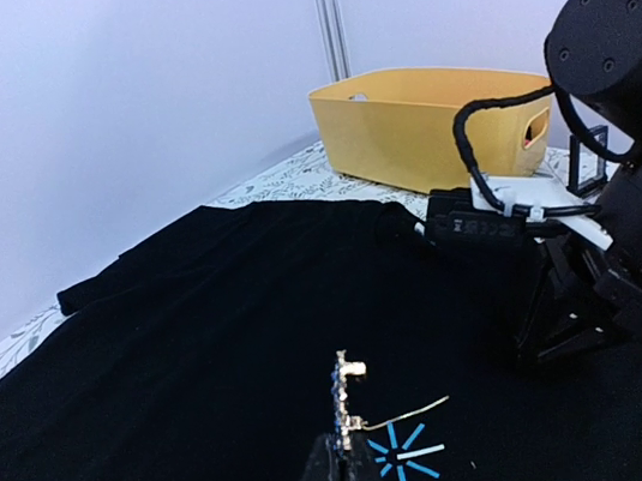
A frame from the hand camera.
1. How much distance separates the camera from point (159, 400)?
Estimated at 0.273 metres.
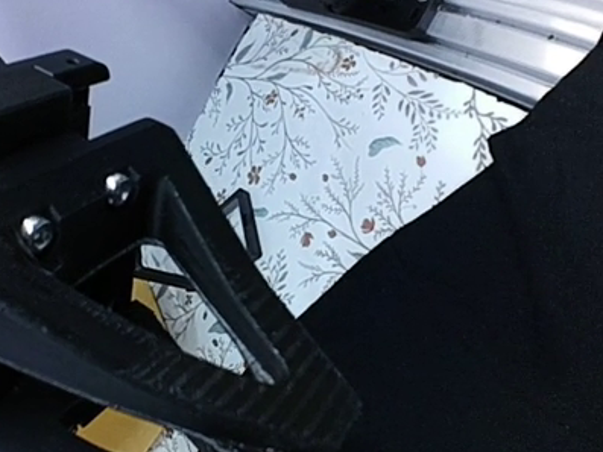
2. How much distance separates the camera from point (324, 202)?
Estimated at 0.390 metres.
